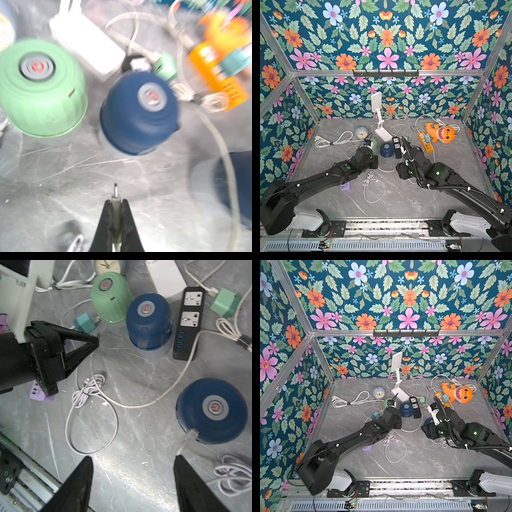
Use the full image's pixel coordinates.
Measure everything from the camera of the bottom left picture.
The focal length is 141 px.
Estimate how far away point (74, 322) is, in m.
0.377
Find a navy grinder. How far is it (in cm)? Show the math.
Pixel: (148, 320)
Edges: (127, 329), (172, 323)
Size in the image = sqrt((172 - 127)^2 + (329 - 323)^2) = 45 px
Physical size ≈ 7.9 cm
Distance from the camera = focal length * physical size / size in the image = 141 * 7.9 / 45 = 24.8 cm
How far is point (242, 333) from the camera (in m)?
0.298
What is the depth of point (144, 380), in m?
0.329
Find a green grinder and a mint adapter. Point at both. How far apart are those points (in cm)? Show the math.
Green grinder: pixel (112, 297), depth ≈ 26.9 cm
Mint adapter: pixel (225, 302), depth ≈ 29.1 cm
Gap across the image ≈ 23.1 cm
Depth gap = 29.1 - 26.9 = 2.2 cm
Straight-line distance = sqrt(gap across the image^2 + depth gap^2) = sqrt(23.1^2 + 2.2^2) = 23.2 cm
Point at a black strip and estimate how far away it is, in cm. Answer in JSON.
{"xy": [188, 323], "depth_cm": 30.1}
